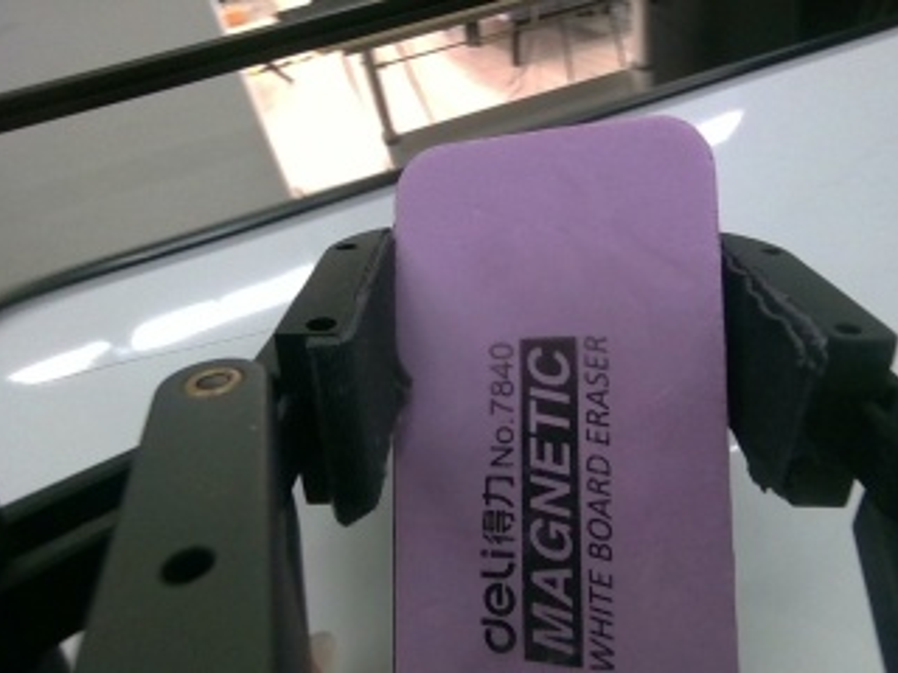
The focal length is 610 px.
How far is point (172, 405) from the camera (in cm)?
7.2
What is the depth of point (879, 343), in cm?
7.6
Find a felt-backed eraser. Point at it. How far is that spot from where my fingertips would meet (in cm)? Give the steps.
Where the fingertips would meet: at (540, 310), depth ~ 10.8 cm
Felt-backed eraser: at (565, 522), depth ~ 9.7 cm
Forward = object depth - fingertip depth = 9.7 - 10.8 = -1.1 cm
Right of the fingertips ~ 0.4 cm
Down from the fingertips ~ 3.4 cm
Total distance = sqrt(forward**2 + right**2 + down**2) = sqrt((-1.1)**2 + 0.4**2 + 3.4**2) = 3.6 cm
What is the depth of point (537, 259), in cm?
10.0
